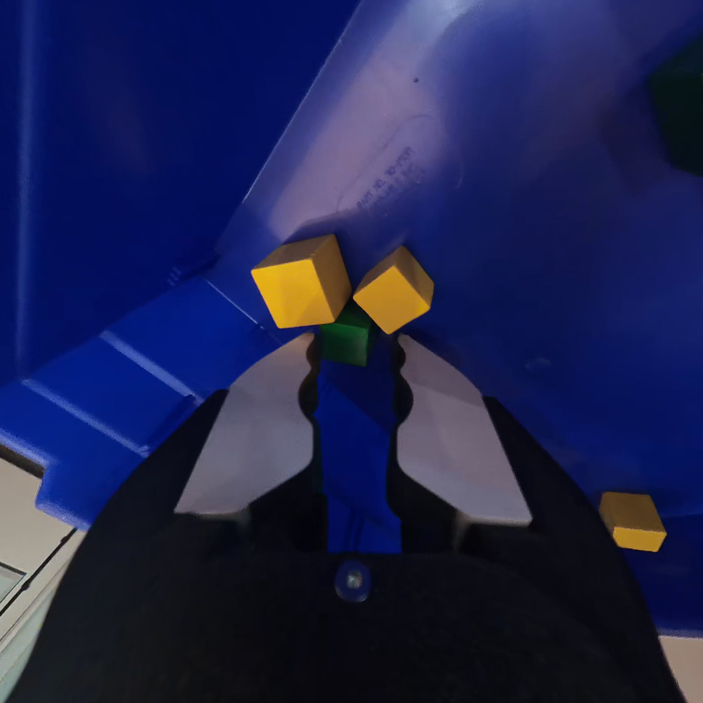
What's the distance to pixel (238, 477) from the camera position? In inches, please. approx. 2.7 in
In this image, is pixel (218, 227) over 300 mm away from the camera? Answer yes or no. no
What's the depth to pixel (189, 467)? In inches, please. approx. 2.8 in
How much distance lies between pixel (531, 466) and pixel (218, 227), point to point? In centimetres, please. approx. 13.3 cm
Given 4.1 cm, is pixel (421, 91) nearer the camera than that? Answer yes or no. no
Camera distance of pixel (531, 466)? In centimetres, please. approx. 7.1 cm
